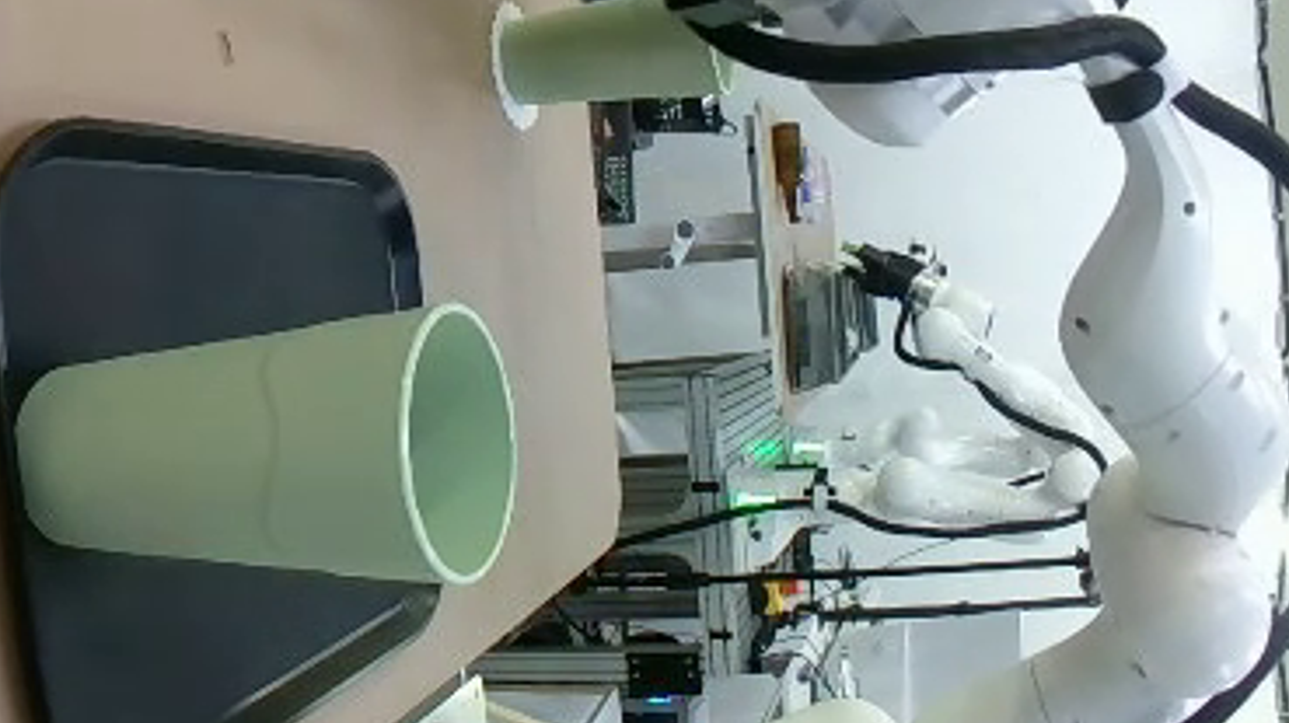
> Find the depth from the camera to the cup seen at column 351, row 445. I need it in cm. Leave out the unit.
35.2
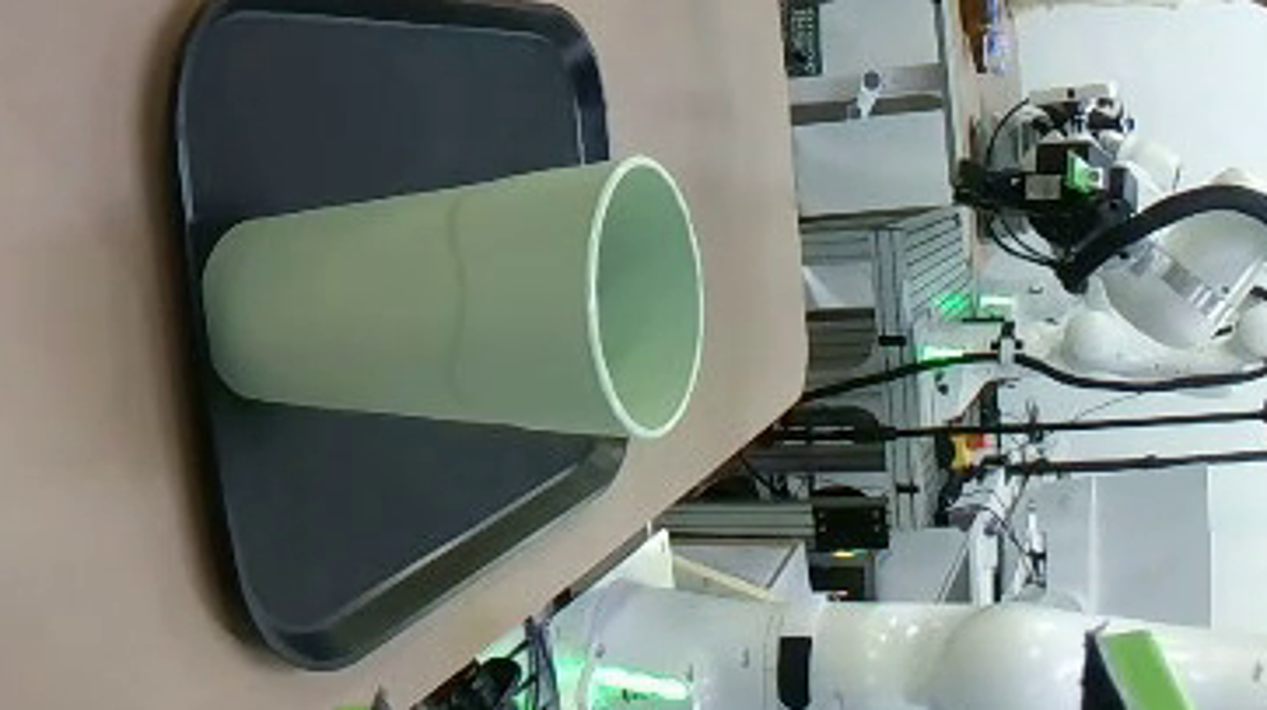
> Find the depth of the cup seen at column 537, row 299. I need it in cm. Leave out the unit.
35.4
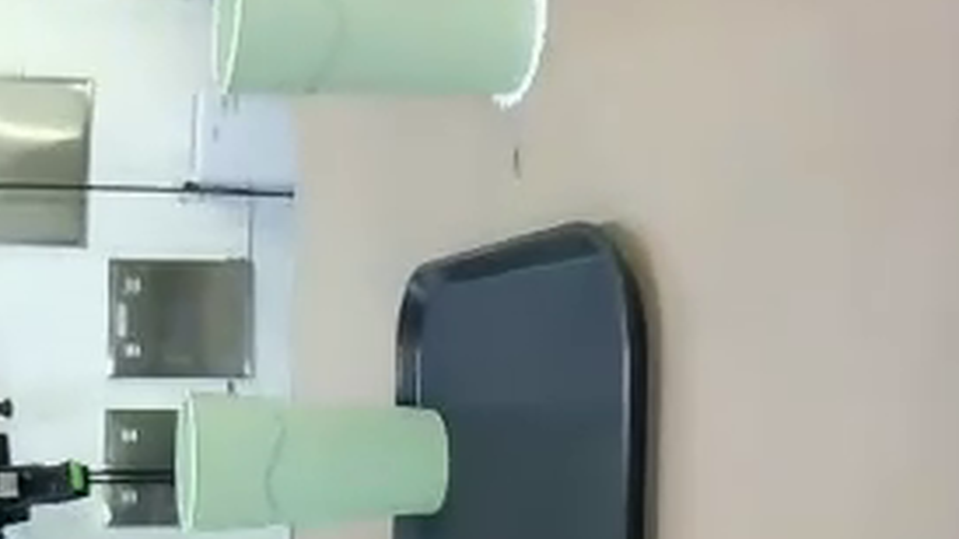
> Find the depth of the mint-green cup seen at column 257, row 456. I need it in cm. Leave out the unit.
72.9
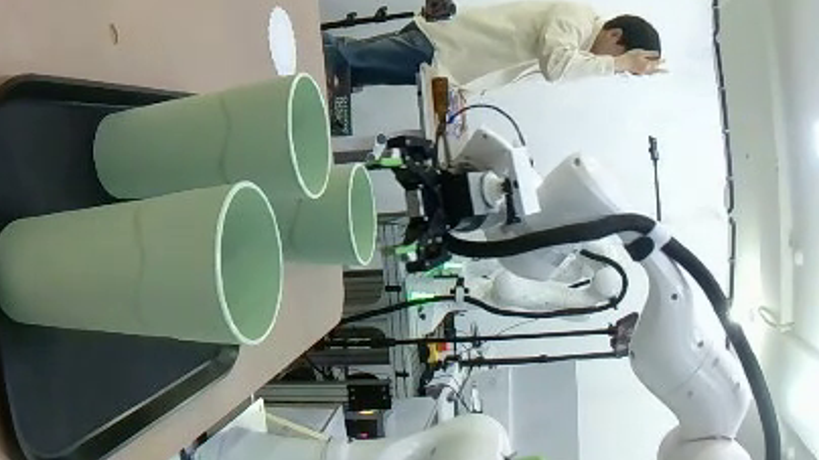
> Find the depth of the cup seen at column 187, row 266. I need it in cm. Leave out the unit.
35.2
